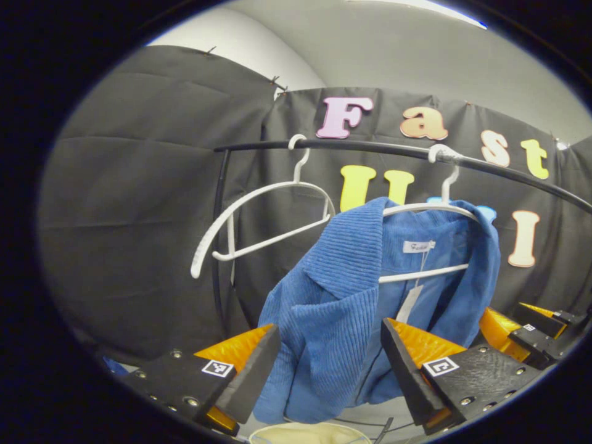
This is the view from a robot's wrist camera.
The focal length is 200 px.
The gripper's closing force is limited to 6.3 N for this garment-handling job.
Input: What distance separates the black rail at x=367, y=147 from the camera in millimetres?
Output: 260 millimetres
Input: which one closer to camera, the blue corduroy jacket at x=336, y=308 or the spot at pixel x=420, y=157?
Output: the blue corduroy jacket at x=336, y=308
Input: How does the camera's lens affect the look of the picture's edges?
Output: The view is a wide, rounded fisheye-style image with dark black corners.
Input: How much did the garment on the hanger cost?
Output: The photo doesn't show its price, so I can't tell.
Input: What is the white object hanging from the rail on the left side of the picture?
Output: It is an empty white clothes hanger.
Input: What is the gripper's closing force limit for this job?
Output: 6.3 N
